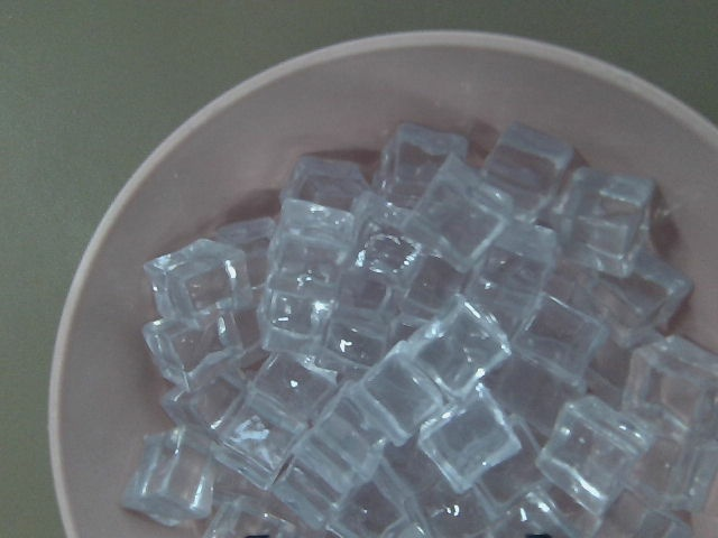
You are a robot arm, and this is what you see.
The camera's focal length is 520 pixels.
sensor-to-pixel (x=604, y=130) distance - 13.3 cm
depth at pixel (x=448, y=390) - 15.7 cm
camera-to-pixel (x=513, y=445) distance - 15.4 cm
